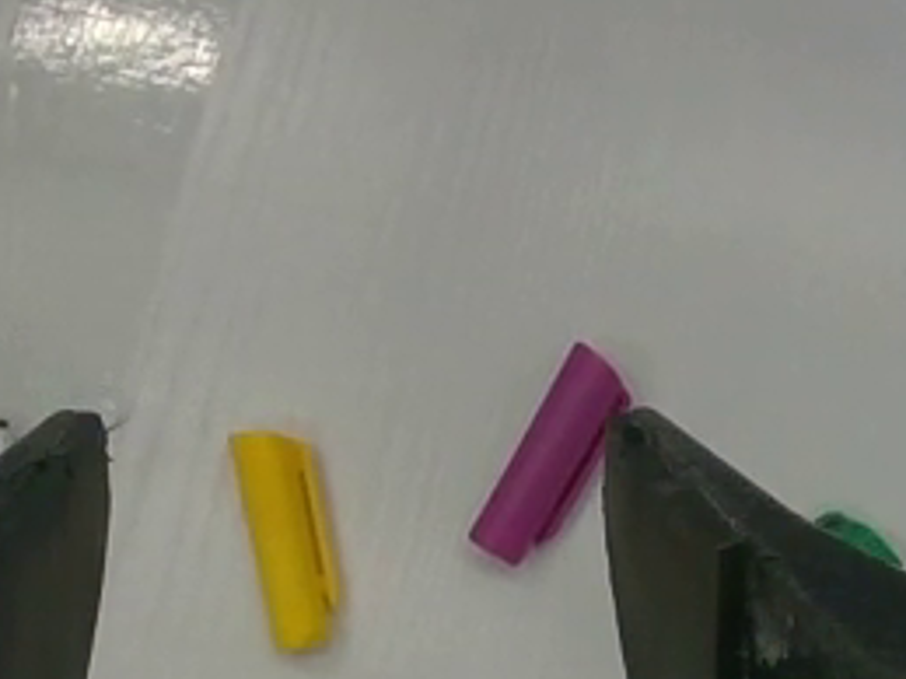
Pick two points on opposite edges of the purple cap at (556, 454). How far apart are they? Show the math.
Real span ≈ 4.1 cm
Endpoints: (500, 559), (607, 363)
Span in pixels = √((607 - 500)² + (559 - 363)²) = 223 px
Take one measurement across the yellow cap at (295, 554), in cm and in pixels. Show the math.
Real span ≈ 4.0 cm
Endpoints: (268, 434), (316, 646)
Span in pixels = √((316 - 268)² + (646 - 434)²) = 217 px
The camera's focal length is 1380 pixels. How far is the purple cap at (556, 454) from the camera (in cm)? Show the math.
Distance from the camera = focal length · real span / span in pixels = 1380 · 4.1 / 223 = 25.4 cm
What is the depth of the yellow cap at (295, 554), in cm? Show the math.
Distance from the camera = focal length · real span / span in pixels = 1380 · 4.0 / 217 = 25.4 cm
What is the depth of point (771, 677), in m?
0.088
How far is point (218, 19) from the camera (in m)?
0.289
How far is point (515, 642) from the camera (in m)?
0.253
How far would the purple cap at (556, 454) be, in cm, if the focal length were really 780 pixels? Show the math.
Distance from the camera = focal length · real span / span in pixels = 780 · 4.1 / 223 = 14.3 cm
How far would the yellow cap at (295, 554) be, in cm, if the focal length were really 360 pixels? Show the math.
Distance from the camera = focal length · real span / span in pixels = 360 · 4.0 / 217 = 6.6 cm
